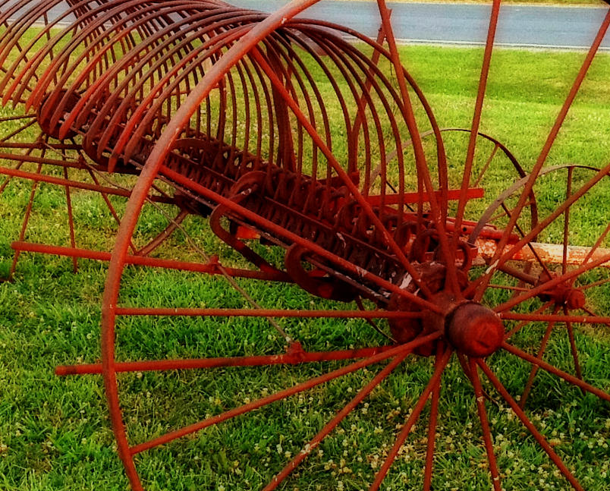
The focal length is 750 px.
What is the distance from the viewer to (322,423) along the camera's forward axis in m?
2.70

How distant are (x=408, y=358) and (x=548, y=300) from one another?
589mm

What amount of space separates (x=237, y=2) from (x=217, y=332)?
9.77 m

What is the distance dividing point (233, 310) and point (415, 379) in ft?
5.09

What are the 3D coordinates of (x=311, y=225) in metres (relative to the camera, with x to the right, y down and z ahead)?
(0.02, -0.06, 2.27)

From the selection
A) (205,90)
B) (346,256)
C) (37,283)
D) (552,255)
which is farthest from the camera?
(37,283)

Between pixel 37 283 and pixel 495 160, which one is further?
pixel 495 160

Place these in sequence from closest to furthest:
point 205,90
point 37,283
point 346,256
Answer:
point 205,90 < point 346,256 < point 37,283

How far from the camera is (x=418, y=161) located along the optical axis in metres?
1.70

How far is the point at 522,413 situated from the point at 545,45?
884 cm

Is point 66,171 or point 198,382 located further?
point 66,171

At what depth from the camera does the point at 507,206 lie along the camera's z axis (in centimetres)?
442

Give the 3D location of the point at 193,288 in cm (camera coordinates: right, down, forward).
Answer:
(-53, 20, 354)

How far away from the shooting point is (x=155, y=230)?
4.20 meters

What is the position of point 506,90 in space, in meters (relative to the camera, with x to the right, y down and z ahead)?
(2.08, -1.60, 7.80)

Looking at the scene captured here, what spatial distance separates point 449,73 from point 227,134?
3.62m

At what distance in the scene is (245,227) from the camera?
7.90 ft

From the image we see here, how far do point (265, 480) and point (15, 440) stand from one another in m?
0.87

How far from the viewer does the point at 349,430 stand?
267 cm

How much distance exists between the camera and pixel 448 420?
2.71 meters

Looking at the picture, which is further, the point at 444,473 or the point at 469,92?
the point at 469,92

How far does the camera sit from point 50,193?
178 inches

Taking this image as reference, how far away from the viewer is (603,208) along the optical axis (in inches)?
172
